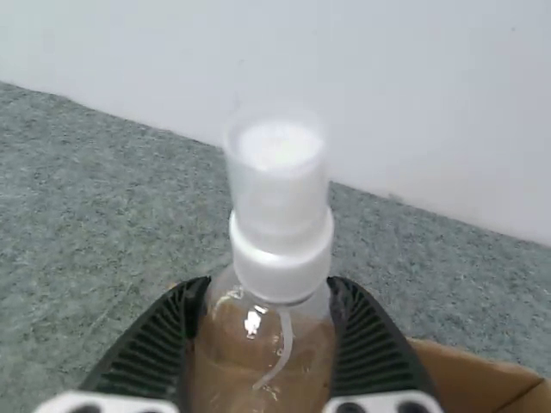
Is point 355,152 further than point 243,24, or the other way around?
point 355,152

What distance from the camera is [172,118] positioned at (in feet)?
1.035

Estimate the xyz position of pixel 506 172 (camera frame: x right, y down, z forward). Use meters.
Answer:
(0.150, -0.023, 0.263)

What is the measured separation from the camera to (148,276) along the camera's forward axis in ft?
0.712

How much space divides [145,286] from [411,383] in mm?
168

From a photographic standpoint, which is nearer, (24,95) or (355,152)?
(355,152)

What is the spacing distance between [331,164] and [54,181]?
19.5cm

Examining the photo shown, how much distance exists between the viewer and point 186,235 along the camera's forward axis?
243 millimetres

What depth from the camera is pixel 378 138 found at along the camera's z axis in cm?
27.4

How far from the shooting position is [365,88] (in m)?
0.256

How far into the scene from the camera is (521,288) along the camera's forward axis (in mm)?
251

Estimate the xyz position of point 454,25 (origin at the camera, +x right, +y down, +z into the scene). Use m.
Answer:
(0.096, -0.103, 0.220)

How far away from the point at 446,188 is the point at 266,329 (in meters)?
0.223

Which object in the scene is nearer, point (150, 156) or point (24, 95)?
point (150, 156)

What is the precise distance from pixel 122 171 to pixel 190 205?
0.059 m

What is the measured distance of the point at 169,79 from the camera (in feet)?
0.969

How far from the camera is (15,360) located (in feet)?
0.572
